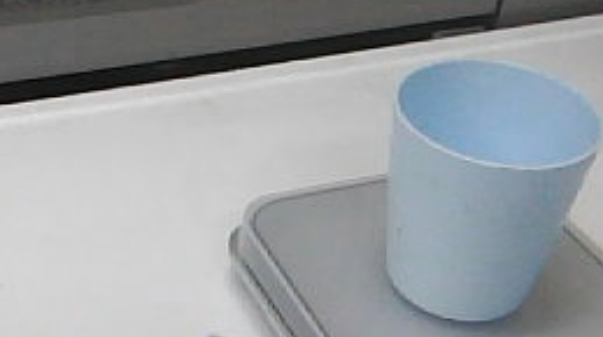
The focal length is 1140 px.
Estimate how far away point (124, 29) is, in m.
0.639
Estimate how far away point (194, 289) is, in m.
0.512
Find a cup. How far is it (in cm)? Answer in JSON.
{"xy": [457, 156], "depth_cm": 39.4}
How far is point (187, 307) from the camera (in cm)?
50.2
